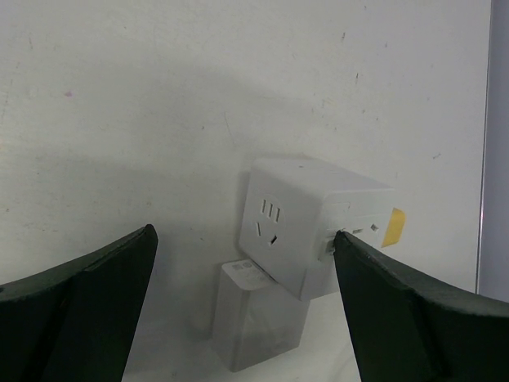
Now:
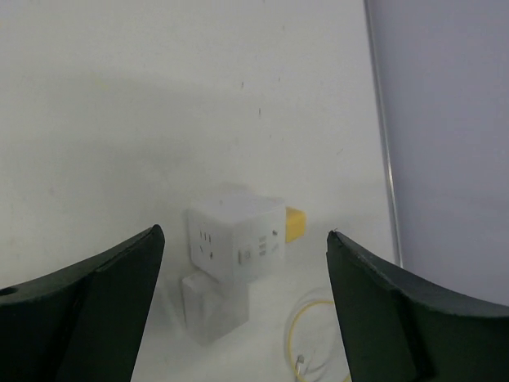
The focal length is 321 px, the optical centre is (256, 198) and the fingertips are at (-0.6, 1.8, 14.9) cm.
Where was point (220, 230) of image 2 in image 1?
[299, 202]
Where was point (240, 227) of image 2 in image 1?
[334, 202]
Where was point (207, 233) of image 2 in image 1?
[274, 206]
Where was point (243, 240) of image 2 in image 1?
[333, 222]
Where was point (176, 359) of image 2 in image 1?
[188, 378]
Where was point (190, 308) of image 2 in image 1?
[223, 310]
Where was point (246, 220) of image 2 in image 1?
[344, 193]
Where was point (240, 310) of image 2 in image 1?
[292, 332]
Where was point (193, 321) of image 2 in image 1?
[223, 329]
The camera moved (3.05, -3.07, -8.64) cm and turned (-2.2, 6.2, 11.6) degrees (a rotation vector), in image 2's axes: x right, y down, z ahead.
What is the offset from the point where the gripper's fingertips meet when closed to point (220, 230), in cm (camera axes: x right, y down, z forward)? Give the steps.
In image 1: (299, 202)
Lens distortion: small
With the camera's turn undone = (299, 202) rotated by (2.2, -6.2, -11.6) degrees = (263, 185)
Disparity in y = 185 - 230 = -45 px
Pixels from centre = 185 - 198 = -13 px
Depth = (focal length * move down - pixels from centre * move ahead) / disparity = (321 * (-3.07) - (-13) * (-8.64)) / (-45) = (-985.47 - 112.32) / (-45) = -1097.79 / (-45) = 24.4 cm
Right of the camera = (x - centre x) * depth / focal length = (220 - 256) * 24.4 / 321 = -2.7 cm
Down from the camera = (y - centre y) * depth / focal length = (230 - 198) * 24.4 / 321 = 2.4 cm
From the fingertips = (right, down, depth) - fingertips = (-2.7, 2.4, 24.4) - (-0.6, 1.8, 14.9) = (-2.1, 0.6, 9.5) cm
Between the fingers? no
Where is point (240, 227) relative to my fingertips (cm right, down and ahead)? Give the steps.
In image 1: (334, 202)
Lens distortion: small
With the camera's turn undone = (334, 202) rotated by (2.2, -6.2, -11.6) degrees = (296, 178)
Disparity in x = 296 - 240 = 56 px
Pixels from centre = 296 - 256 = 40 px
Depth = (focal length * move right - pixels from centre * move ahead) / disparity = (321 * 3.05 - 40 * (-8.64)) / 56 = (979.05 - (-345.6)) / 56 = 1324.65 / 56 = 23.7 cm
Right of the camera = (x - centre x) * depth / focal length = (240 - 256) * 23.7 / 321 = -1.2 cm
Down from the camera = (y - centre y) * depth / focal length = (227 - 198) * 23.7 / 321 = 2.1 cm
From the fingertips = (right, down, depth) - fingertips = (-1.2, 2.1, 23.7) - (-0.6, 1.8, 14.9) = (-0.6, 0.3, 8.8) cm
Between the fingers? no
